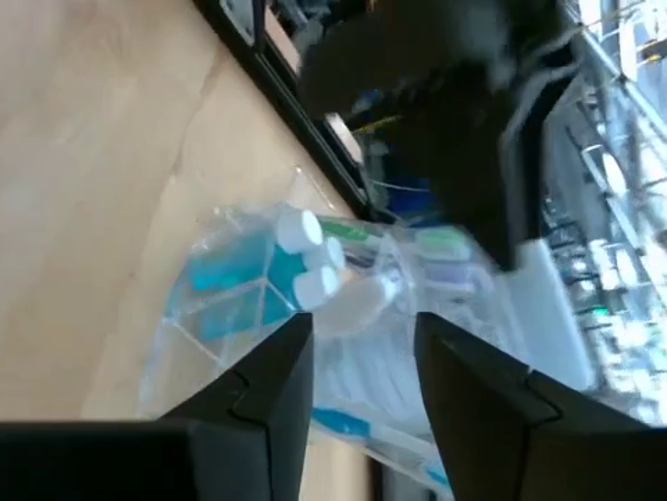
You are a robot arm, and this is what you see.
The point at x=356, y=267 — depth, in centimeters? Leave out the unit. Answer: 30
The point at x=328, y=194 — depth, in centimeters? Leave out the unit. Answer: 57
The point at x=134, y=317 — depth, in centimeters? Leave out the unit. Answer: 25
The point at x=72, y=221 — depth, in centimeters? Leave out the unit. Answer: 23
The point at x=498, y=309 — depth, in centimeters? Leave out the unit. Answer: 26
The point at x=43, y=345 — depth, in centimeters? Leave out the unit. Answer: 20
